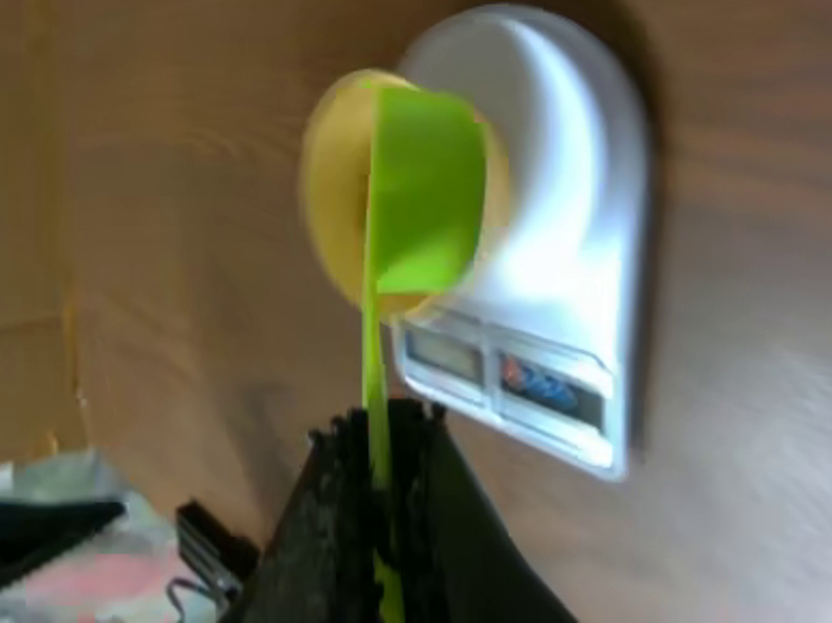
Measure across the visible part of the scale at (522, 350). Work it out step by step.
Actual size ≈ 22.0 cm
Edge pixels: (516, 436), (526, 7)
Apparent size = √((526 - 516)² + (436 - 7)²) = 429 px
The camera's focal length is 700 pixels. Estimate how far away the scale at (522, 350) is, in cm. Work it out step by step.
Distance = focal length × actual size / apparent size = 700 × 22.0 / 429 = 35.9 cm
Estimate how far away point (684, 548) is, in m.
0.327
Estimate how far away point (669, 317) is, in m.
0.318
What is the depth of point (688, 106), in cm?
29.8
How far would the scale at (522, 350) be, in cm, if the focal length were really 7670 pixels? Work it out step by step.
Distance = focal length × actual size / apparent size = 7670 × 22.0 / 429 = 393.3 cm
